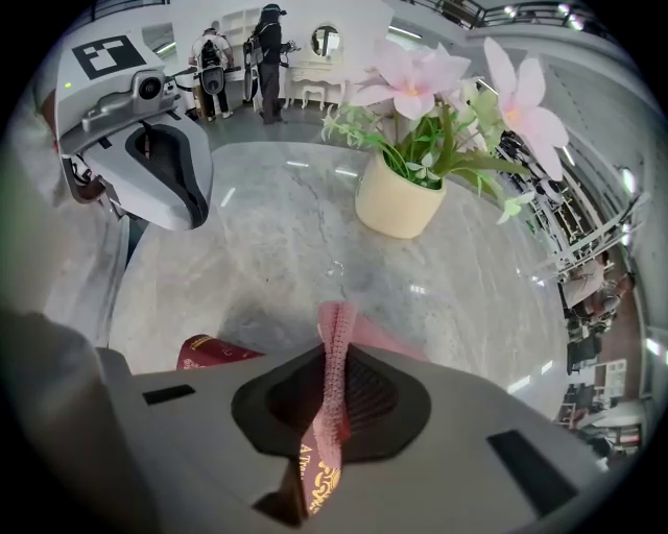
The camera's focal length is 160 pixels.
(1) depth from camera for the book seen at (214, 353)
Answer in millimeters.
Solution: 88 mm
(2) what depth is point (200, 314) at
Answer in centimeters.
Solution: 12.9 cm
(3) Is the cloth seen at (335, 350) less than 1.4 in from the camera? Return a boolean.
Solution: false
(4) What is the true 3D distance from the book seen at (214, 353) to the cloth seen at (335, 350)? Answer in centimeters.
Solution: 8.8 cm
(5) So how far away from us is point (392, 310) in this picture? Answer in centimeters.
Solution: 16.2 cm
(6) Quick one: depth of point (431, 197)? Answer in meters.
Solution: 0.140 m
